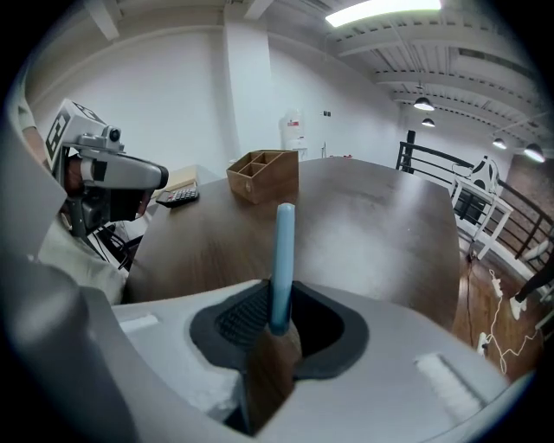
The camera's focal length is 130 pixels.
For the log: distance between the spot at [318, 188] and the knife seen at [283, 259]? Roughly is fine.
Estimated: 12in.
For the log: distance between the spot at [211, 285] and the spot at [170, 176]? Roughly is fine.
Estimated: 51in.
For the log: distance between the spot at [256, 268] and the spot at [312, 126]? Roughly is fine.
Estimated: 101in.
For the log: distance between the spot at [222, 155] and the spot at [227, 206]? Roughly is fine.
Estimated: 64in.
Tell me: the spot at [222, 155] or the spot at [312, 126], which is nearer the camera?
It's the spot at [222, 155].
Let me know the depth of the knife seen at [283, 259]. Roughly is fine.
4in, roughly.
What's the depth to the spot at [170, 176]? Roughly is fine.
Its depth is about 37in.
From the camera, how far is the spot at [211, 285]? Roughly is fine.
The camera is 5in from the spot at [211, 285].
